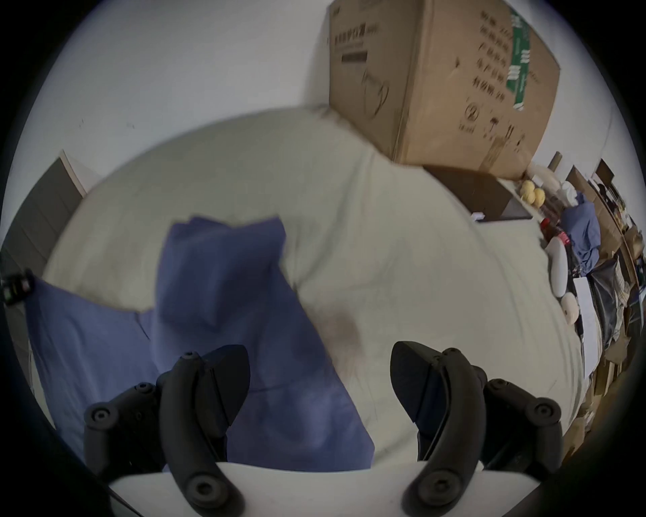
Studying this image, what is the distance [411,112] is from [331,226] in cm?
24.8

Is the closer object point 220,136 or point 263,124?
point 220,136

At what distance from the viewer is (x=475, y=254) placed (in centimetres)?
19.5

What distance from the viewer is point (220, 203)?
230 millimetres

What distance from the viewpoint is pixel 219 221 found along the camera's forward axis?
20.9 centimetres

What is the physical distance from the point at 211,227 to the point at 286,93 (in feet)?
2.448

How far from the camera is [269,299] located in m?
0.161

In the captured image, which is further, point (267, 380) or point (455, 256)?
point (455, 256)

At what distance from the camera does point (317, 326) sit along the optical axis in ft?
0.491

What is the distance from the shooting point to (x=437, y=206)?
9.48 inches

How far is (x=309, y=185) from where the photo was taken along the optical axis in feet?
0.826

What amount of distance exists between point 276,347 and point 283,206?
0.527 feet

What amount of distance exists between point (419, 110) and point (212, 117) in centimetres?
77.4

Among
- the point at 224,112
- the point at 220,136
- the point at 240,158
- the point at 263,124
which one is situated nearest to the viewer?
the point at 240,158

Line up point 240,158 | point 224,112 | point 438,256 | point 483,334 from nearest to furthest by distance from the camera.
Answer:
point 483,334, point 438,256, point 240,158, point 224,112

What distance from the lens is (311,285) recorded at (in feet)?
0.556

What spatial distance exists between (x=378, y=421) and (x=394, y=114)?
16.54 inches

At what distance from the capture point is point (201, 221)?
205 millimetres

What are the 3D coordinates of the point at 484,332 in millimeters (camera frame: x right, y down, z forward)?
(167, 76, 142)

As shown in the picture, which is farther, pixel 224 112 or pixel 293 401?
pixel 224 112

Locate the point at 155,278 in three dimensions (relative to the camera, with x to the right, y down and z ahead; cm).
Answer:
(-19.3, 2.2, 16.3)

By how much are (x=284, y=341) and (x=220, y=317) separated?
2.61 inches

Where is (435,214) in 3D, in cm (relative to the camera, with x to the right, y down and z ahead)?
(15.6, -6.2, 23.1)
